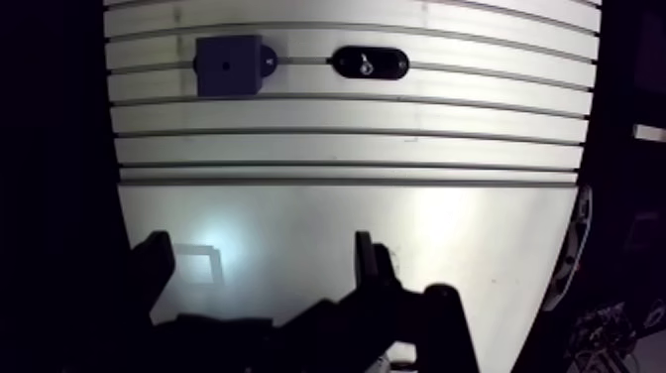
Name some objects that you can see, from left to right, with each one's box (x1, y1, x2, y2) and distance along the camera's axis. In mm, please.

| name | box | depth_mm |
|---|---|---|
| purple square block | [195, 36, 262, 97] | 431 |
| black oval mount | [329, 46, 409, 80] | 489 |

